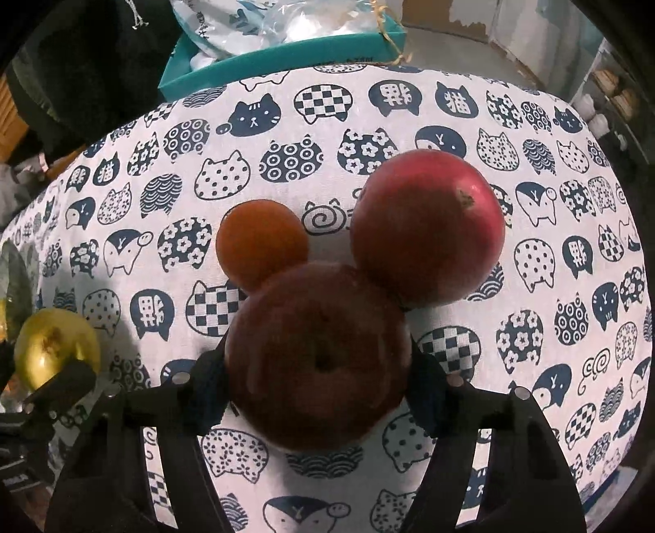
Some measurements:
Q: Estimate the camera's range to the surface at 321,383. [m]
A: roughly 0.071 metres
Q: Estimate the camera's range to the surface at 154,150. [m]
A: roughly 0.159 metres
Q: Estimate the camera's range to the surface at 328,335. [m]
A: roughly 0.074 metres
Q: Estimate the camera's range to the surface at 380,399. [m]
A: roughly 0.072 metres
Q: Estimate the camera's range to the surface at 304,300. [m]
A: roughly 0.078 metres
